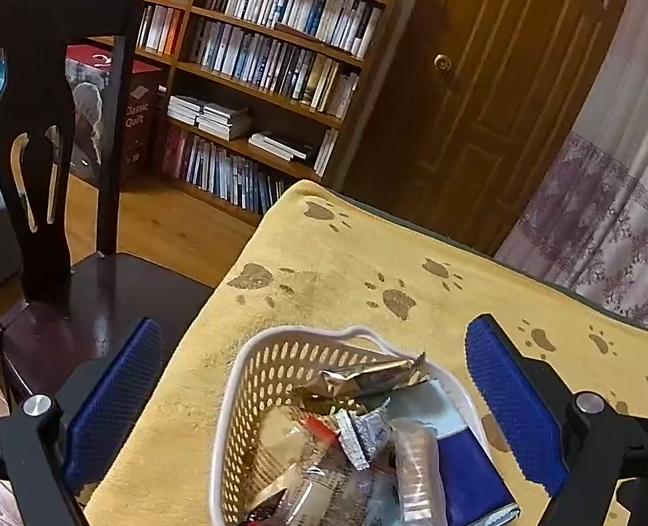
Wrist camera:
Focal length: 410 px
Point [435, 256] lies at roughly 0.55 meters from the camera.
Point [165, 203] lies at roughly 1.72 meters from the camera.
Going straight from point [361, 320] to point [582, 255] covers 1.20 meters.
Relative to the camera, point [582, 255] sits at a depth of 1.22 meters.
